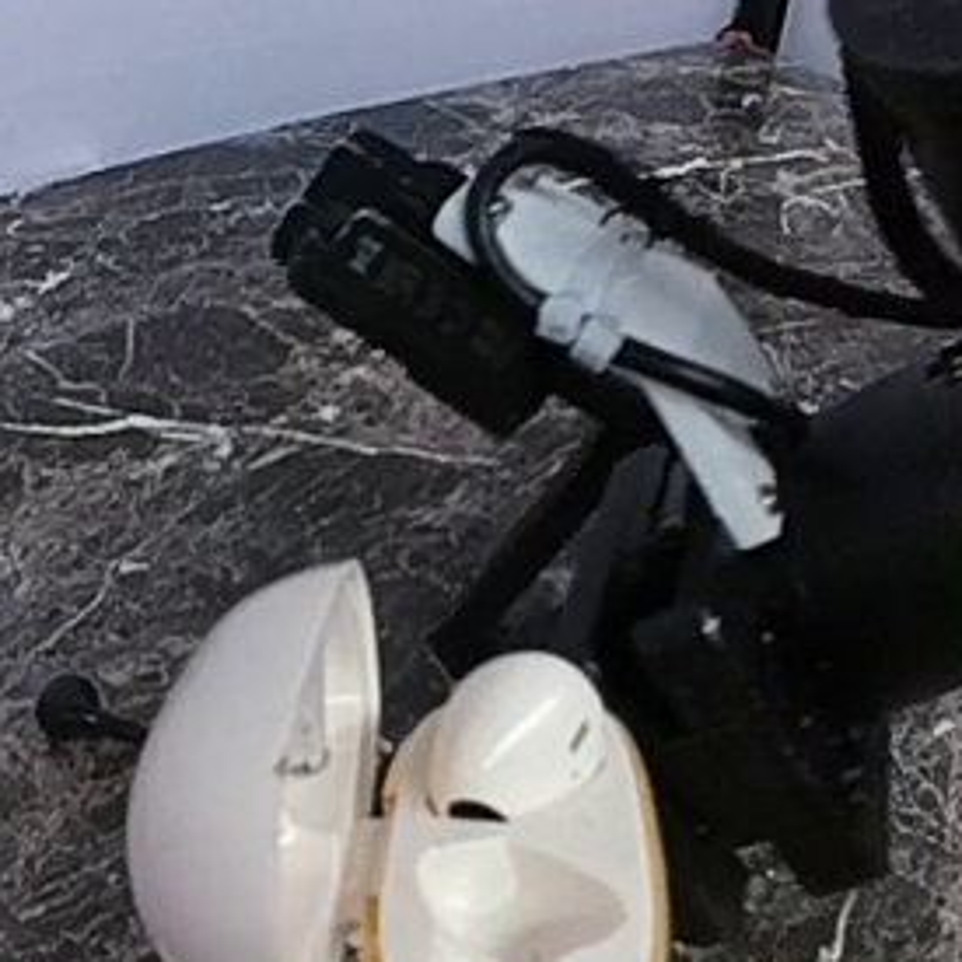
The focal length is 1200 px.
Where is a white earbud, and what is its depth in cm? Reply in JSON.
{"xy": [519, 739], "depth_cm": 9.9}
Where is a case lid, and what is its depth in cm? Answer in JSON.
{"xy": [257, 774], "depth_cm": 7.6}
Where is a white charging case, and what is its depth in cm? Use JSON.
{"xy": [512, 935], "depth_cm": 8.4}
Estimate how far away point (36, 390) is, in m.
0.40
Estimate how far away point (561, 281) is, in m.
0.18
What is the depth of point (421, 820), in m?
0.09
